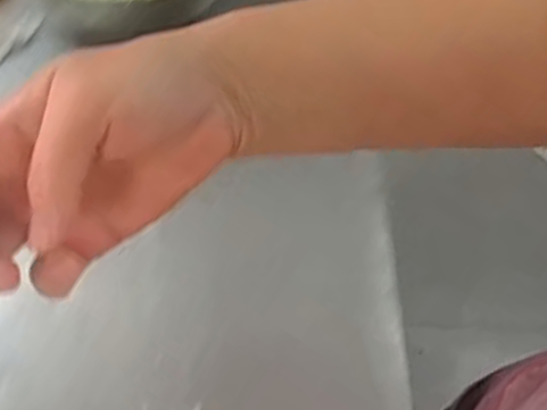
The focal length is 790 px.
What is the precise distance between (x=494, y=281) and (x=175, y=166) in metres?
1.157

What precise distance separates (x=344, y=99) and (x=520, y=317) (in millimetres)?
1141

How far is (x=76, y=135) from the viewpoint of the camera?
0.849 ft

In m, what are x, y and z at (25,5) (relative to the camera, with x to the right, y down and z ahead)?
(-0.245, -0.199, 0.748)

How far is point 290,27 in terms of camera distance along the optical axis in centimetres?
31.8

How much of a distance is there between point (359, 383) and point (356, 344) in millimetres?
31

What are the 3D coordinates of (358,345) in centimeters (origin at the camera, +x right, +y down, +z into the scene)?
(6.3, 10.8, 63.4)

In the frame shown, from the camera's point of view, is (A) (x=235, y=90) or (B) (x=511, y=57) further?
(B) (x=511, y=57)

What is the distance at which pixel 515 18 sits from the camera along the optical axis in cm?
34.2

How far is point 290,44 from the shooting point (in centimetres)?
31.6

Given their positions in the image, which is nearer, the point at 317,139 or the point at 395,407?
the point at 317,139

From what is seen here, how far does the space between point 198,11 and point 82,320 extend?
0.339 metres

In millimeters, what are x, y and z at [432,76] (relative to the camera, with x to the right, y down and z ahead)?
(63, -53, 336)

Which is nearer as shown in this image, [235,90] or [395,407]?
[235,90]

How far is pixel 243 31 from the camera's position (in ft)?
1.010

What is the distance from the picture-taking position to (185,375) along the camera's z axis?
1.978 ft

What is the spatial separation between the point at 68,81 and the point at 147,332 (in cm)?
38.0

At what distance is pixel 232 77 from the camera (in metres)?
0.299

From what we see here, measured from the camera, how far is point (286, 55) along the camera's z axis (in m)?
0.314

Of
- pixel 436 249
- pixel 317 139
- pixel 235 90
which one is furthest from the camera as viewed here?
pixel 436 249

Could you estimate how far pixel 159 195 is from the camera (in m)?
0.303

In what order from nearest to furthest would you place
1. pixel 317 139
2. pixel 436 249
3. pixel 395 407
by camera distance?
1. pixel 317 139
2. pixel 395 407
3. pixel 436 249

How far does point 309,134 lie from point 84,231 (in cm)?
10.1
